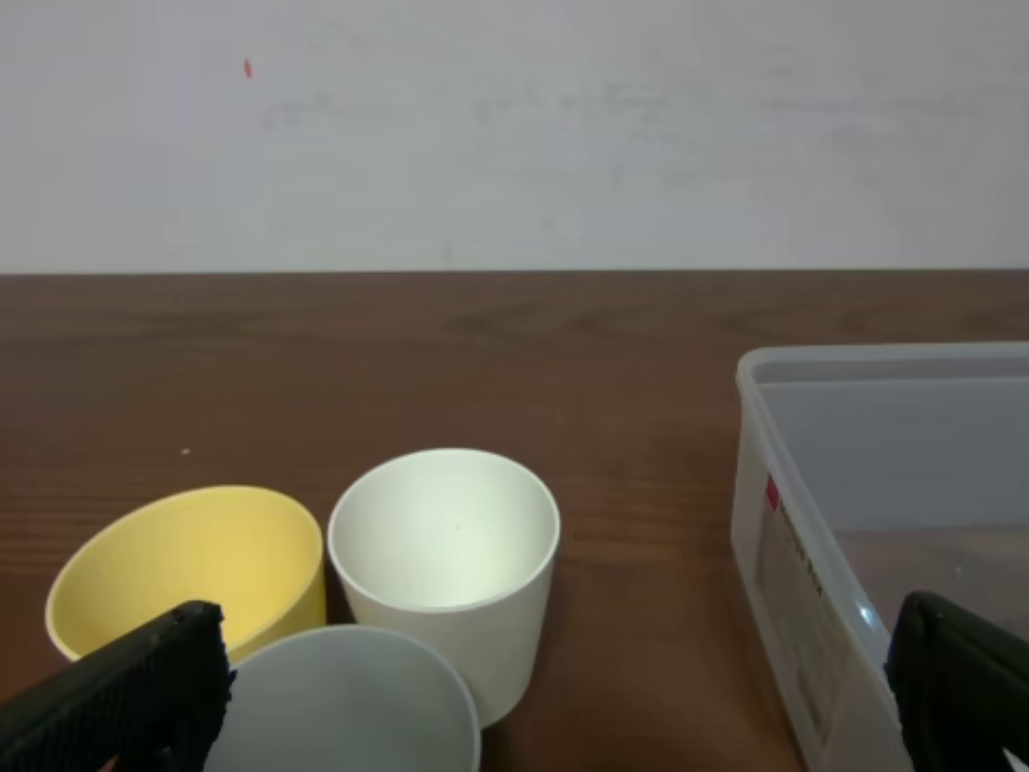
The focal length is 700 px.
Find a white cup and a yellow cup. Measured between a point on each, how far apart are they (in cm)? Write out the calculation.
White cup: pixel (442, 539), depth ≈ 27.8 cm
Yellow cup: pixel (219, 545), depth ≈ 25.2 cm
Difference across the image ≈ 7.8 cm
Depth difference = 27.8 - 25.2 = 2.6 cm
Straight-line distance = √(difference across the image² + depth difference²) = √(7.8² + 2.6²) = 8.2 cm
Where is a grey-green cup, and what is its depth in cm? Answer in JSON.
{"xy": [352, 704], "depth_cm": 20.3}
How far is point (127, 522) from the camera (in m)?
0.233
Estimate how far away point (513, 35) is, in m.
0.503
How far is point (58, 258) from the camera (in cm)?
59.8
